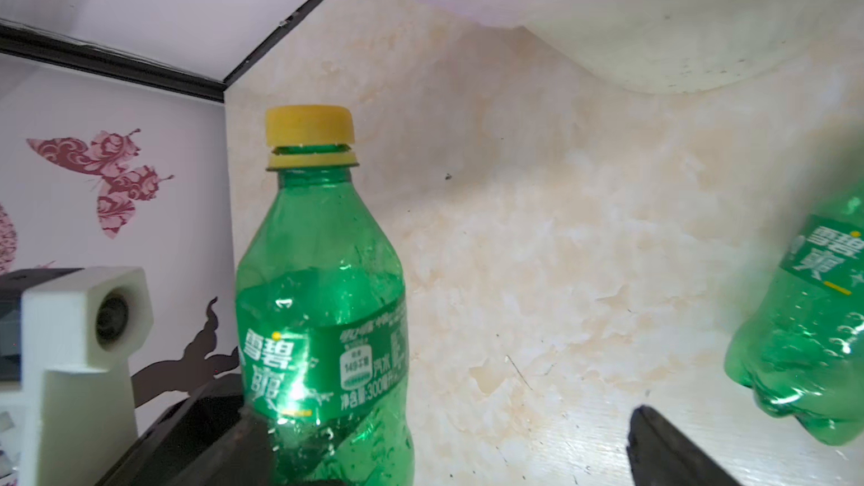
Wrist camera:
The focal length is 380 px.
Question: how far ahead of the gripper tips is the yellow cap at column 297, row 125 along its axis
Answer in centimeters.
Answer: 6.1

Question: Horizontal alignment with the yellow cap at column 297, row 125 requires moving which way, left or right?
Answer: left

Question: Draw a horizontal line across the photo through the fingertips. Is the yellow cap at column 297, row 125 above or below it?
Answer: above

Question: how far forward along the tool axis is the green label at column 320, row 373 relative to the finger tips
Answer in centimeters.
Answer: 2.6

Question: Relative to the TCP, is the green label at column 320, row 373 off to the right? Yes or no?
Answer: no

